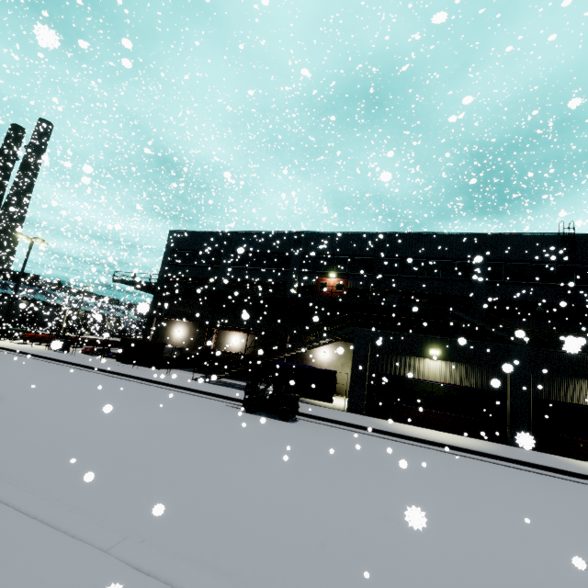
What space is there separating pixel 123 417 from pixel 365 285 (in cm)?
2127

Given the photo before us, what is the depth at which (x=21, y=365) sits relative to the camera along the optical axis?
17.7 metres

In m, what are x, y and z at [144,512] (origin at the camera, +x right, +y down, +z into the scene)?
(-2.62, 3.84, 5.17)

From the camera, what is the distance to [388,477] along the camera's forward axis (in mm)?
8562

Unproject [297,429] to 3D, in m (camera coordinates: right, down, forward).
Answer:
(0.14, 5.72, 12.41)

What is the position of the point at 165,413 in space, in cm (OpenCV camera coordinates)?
(-513, 480, 1177)

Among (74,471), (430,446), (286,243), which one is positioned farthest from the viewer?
(286,243)

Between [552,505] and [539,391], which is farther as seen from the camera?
[539,391]

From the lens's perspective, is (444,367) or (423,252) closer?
(444,367)

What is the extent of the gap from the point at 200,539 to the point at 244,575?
100cm

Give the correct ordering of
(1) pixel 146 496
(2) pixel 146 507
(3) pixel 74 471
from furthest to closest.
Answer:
(3) pixel 74 471 > (1) pixel 146 496 > (2) pixel 146 507

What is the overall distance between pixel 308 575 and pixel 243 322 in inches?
965

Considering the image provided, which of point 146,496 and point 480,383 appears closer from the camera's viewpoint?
point 146,496

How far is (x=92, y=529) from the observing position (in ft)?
13.4

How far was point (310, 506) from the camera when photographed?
6.21 meters

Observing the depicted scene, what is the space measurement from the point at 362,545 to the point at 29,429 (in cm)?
900

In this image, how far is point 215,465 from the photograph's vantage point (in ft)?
24.9

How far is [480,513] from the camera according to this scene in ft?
23.4

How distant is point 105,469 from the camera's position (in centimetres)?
648

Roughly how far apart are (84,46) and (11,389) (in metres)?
12.9

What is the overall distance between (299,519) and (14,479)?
5.50 meters

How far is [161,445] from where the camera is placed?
27.6 feet

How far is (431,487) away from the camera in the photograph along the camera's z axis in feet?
27.2
